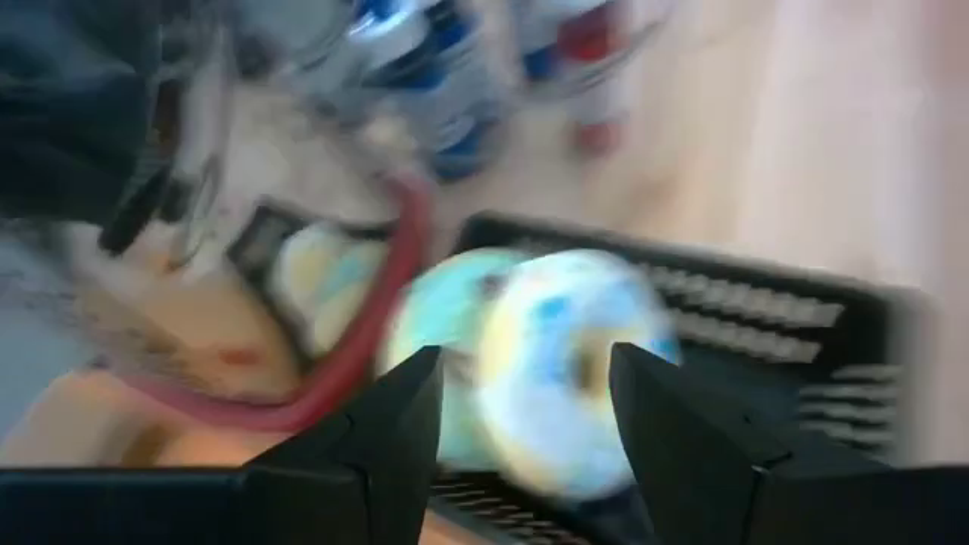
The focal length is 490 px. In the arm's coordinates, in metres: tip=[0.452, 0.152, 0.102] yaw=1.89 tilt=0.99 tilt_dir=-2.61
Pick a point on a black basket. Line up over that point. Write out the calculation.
Black basket: at (782, 327)
Where the gripper would land: (570, 423)
Offset right in the picture ~ 0.076 m
Offset up in the picture ~ 0.041 m
Picture right, in the arm's axes = (cos(yaw), sin(yaw)) = (cos(1.89), sin(1.89)) = (-0.314, 0.949)
Picture up, in the arm's axes = (-sin(yaw), cos(yaw)) = (-0.949, -0.314)
Move = offset right * picture right + offset up * picture up = 0.076 * (-0.314, 0.949) + 0.041 * (-0.949, -0.314) = (-0.063, 0.059) m
Target = tip + move = (0.452, 0.152) + (-0.063, 0.059) = (0.389, 0.211) m
Length of the move = sqrt((-0.063)**2 + 0.059**2) = 0.086 m
Already lined up (within 0.02 m)? 0.086 >= 0.02, so no
